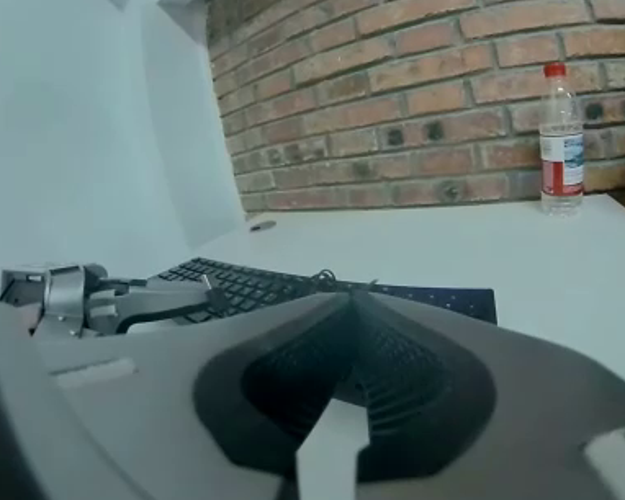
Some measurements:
Who is nearer to the camera, pixel x=570, y=290 or pixel x=503, y=25?
=> Pixel x=570, y=290 is nearer the lens.
For this image, determine the depth of pixel x=136, y=193.
=> Depth: 0.597 meters.
How far from the camera would you say pixel x=476, y=2 is?
=> Around 0.224 meters.
does pixel x=364, y=53 sit closer to the lens than pixel x=233, y=13 does
(Y/N)
=> Y
How far is pixel x=136, y=193 to pixel x=568, y=226?
=> Around 0.917 meters, point to point.
the depth at pixel x=568, y=226?
=> About 0.254 meters from the camera.
Between pixel x=233, y=13 and pixel x=503, y=25, what's the distance?
=> Close to 0.706 meters.
